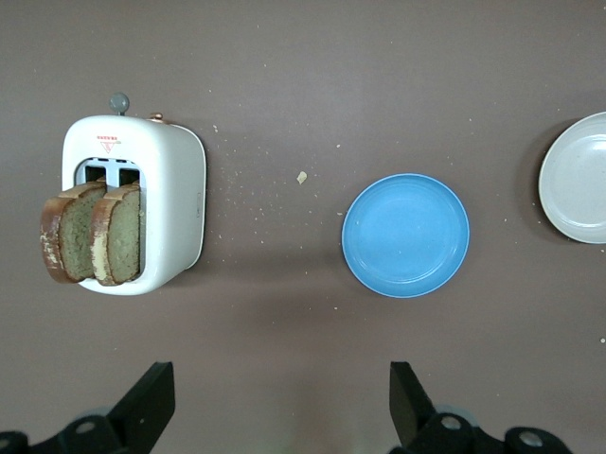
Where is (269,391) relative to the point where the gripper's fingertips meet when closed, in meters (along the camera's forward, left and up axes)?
(0.491, 0.056, -0.226)

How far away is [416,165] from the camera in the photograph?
577mm

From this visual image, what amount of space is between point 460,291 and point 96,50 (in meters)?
0.698

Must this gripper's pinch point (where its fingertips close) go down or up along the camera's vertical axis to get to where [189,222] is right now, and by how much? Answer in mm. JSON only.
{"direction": "up", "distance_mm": 74}

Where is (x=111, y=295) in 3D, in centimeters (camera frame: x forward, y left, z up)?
(63.3, 33.9, -11.3)

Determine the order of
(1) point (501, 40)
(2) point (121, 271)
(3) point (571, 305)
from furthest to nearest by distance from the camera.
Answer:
1. (3) point (571, 305)
2. (1) point (501, 40)
3. (2) point (121, 271)

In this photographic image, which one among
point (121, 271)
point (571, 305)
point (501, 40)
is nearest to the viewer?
point (121, 271)

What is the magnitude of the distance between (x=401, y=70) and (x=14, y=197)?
26.08 inches

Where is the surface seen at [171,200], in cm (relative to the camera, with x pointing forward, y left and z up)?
(45.9, 16.9, 3.9)

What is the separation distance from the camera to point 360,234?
0.593 m

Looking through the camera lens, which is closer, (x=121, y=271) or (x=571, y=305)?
(x=121, y=271)

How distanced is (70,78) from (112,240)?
35.3 centimetres

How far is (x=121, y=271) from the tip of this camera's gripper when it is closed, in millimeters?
319

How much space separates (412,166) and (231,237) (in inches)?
12.34

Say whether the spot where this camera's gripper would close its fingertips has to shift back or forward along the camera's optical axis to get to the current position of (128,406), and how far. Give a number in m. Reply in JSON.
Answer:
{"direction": "back", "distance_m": 0.049}

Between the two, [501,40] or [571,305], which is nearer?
[501,40]

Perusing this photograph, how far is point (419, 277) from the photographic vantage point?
60.1 centimetres

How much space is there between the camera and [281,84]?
1.845 feet

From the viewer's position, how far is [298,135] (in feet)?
1.887

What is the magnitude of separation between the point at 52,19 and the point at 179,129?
0.882 feet

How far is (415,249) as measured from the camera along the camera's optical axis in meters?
0.594

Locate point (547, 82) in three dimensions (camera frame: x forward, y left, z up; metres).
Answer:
(0.549, -0.365, 0.224)

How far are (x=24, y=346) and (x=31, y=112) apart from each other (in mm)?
413

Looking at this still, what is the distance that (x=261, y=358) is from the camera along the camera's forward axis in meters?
0.645

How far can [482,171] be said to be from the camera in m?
0.575

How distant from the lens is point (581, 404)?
0.638 m
